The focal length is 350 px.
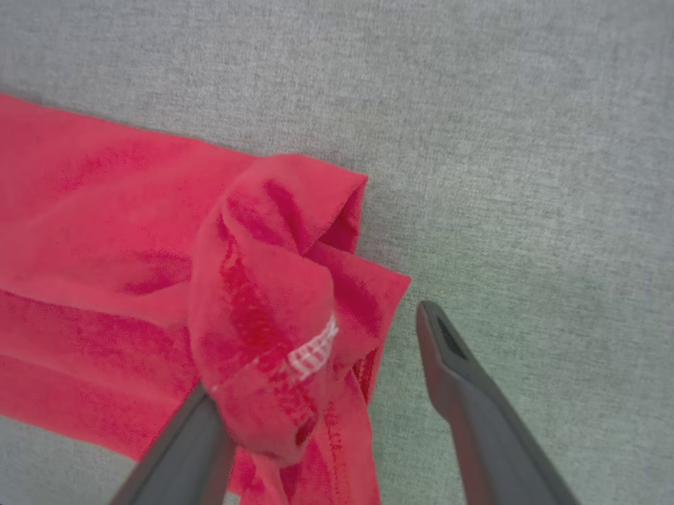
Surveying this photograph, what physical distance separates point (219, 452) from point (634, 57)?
0.592 feet

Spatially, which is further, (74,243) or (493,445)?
(74,243)

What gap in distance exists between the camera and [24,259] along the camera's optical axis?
5.22 inches

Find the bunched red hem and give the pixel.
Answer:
(268, 308)

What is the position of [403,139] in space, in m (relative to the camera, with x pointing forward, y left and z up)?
(0.128, -0.025, 0.042)

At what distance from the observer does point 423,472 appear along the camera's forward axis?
0.135m

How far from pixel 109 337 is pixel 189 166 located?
7.8 cm

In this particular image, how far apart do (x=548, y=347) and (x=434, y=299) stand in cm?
4.4

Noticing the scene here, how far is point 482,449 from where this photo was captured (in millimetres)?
63

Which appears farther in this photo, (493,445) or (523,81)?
(523,81)

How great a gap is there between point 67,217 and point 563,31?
20.2cm

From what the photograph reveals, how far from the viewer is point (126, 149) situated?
0.132 m

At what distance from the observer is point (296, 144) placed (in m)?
0.133

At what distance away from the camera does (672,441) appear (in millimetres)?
120

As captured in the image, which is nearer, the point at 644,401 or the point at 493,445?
the point at 493,445

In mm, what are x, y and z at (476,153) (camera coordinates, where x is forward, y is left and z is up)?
(125, -51, 36)

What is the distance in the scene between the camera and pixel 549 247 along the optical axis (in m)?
0.123

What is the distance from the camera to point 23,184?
0.460ft
